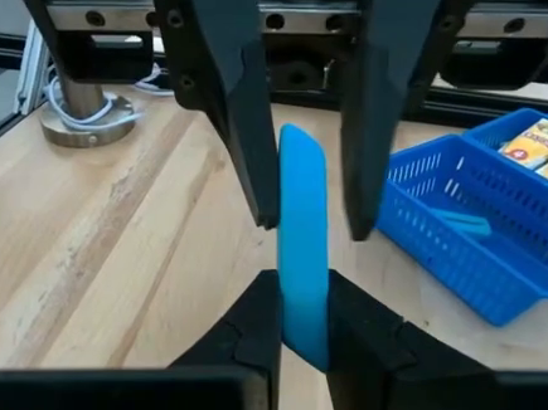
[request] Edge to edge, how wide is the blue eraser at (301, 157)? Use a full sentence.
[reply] To grasp the blue eraser at (301, 157), the gripper must open about 1.1 cm.
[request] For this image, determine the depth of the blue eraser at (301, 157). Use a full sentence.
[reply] The depth of the blue eraser at (301, 157) is 10.7 cm.
